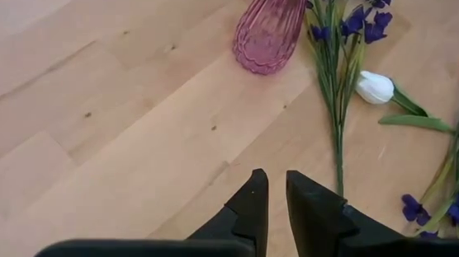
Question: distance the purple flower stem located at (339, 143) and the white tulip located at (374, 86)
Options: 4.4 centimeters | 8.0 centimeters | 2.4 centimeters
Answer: 8.0 centimeters

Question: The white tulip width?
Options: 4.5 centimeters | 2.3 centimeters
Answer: 4.5 centimeters

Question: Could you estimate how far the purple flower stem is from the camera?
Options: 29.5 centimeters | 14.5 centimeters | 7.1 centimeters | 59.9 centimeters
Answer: 29.5 centimeters

